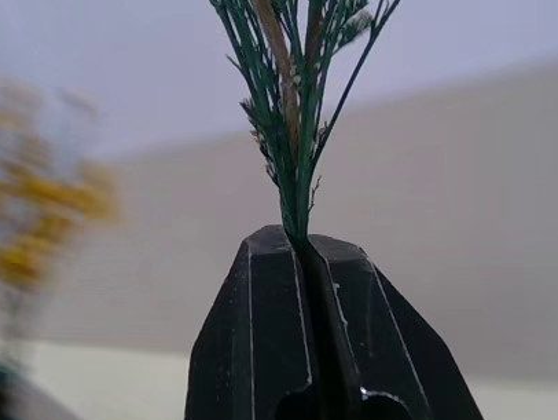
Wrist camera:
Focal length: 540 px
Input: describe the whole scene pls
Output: A black two-fingered gripper points up the frame, with a bunch of thin green stems and a couple of brown ones at its tip. On the left there's a blurry yellow plant-like shape. The background is plain and out of focus, with pale lavender, beige-grey and cream areas.
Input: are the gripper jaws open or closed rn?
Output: nearly closed, pinching green stems
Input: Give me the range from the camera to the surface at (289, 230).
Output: 98 millimeters.
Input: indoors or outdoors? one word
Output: indoors
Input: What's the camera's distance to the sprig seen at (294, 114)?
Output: 98 millimeters.
